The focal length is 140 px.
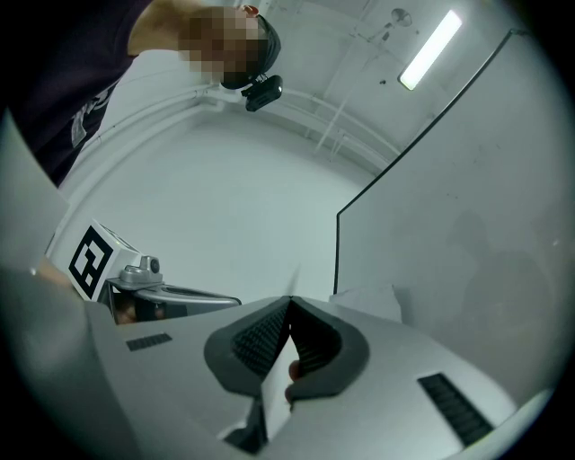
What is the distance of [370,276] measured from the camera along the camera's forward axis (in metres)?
0.354

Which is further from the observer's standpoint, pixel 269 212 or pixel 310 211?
pixel 310 211

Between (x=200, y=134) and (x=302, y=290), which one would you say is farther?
(x=200, y=134)

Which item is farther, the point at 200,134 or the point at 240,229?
the point at 200,134

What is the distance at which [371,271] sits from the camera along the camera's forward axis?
35.8 cm

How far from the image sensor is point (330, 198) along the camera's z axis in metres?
1.254

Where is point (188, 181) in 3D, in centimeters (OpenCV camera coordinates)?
(-75.4, -37.0, 85.9)

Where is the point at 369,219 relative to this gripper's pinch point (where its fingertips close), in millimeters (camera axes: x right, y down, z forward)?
(301, -90, 340)

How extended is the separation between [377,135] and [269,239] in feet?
6.093

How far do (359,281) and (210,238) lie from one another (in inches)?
30.87

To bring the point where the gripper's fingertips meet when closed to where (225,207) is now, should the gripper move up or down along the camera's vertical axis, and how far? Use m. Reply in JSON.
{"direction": "up", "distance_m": 0.201}

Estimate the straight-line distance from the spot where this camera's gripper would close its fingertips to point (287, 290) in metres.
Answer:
0.712

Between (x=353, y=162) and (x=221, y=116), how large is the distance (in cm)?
201.8

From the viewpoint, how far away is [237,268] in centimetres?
72.5

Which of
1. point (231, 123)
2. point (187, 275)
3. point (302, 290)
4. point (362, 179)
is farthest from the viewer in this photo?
point (362, 179)

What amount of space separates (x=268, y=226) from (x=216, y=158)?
31.55 inches

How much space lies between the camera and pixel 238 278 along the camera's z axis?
703mm

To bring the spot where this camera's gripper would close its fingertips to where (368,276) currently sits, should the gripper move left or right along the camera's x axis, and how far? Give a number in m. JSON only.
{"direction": "right", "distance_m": 0.248}

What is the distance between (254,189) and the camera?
1011 millimetres

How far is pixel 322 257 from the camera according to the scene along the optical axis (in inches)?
36.51

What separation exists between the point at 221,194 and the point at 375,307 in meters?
1.036

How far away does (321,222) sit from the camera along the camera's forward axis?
1.073 metres

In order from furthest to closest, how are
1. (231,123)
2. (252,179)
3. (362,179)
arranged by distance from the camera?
(362,179), (231,123), (252,179)

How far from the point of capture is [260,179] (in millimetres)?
1076

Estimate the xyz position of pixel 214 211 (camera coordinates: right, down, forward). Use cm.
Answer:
(-48.6, -12.1, 82.7)

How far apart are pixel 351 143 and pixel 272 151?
972 mm

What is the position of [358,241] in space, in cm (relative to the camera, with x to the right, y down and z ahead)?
(25.9, 4.1, 46.4)
